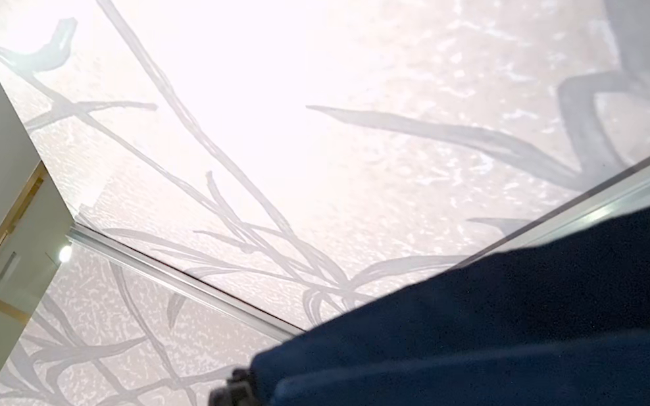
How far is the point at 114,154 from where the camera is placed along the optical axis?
52.5cm

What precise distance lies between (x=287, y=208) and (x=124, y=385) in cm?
49.6

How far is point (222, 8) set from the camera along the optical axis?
1.026 feet

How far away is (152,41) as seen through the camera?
1.158 feet

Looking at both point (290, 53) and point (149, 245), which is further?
point (149, 245)

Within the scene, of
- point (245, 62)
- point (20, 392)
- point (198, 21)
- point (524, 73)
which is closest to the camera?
point (524, 73)

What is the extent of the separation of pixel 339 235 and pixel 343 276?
0.101 m

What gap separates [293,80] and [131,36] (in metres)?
0.142

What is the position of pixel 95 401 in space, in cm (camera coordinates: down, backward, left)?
(33.6, -71.0, 41.2)

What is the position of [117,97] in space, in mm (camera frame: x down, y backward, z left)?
(-103, -427, 213)

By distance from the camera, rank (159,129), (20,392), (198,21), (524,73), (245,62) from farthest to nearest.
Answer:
(20,392) > (159,129) > (245,62) > (198,21) > (524,73)

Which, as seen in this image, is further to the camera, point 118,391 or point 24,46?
point 118,391

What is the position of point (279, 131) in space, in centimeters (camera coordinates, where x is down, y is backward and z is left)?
(-5.9, -40.8, 4.4)

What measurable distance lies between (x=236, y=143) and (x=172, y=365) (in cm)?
51.9

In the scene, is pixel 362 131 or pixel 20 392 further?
pixel 20 392

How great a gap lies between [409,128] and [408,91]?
0.035 m

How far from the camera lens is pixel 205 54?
35.2 centimetres

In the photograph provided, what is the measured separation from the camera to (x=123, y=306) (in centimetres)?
78.9

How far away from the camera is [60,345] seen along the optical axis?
0.723 meters

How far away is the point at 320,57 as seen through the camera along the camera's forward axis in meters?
0.330

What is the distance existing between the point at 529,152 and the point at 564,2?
0.108 m

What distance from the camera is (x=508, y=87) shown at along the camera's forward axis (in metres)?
0.316

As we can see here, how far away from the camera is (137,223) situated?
69.2 cm
